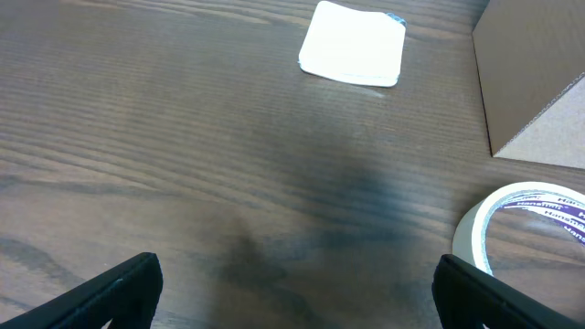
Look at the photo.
For alignment with the white tape roll seen at 475,231, what lateral step should the arm take, in meters?
I'd say 0.097 m to the right.
How far past the fingertips, in the pointing direction, is the white tape roll seen at 475,231, in meters?
0.054 m along the approach axis.
